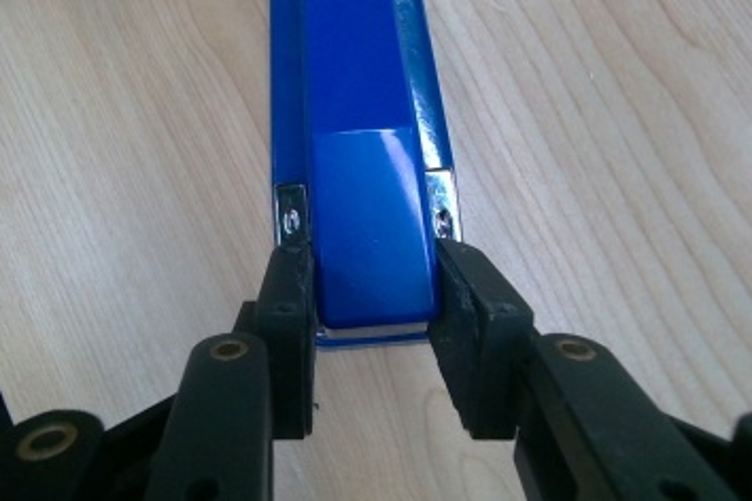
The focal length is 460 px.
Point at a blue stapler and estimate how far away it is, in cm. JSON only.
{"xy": [364, 185], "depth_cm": 9.8}
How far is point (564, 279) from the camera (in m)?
0.14
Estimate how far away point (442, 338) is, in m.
0.09
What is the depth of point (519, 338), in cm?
7.3
